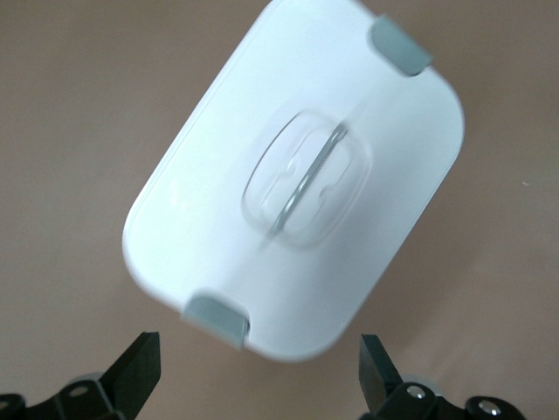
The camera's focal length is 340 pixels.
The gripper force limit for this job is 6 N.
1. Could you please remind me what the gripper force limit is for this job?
The gripper force limit is 6 N.
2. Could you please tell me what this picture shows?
The picture shows a white, rounded rectangular container lid with a handle in the middle and a grey clip at each end, seen from above on a plain surface.
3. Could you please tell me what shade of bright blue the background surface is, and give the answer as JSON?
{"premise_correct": false, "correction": "The background surface is brown, not bright blue."}
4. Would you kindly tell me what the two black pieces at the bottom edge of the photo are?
They are the fingers of the gripper.
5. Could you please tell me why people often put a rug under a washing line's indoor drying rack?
A rug or mat there can catch drips from wet clothes and help protect the floor.
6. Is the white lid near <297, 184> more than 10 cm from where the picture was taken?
Yes.
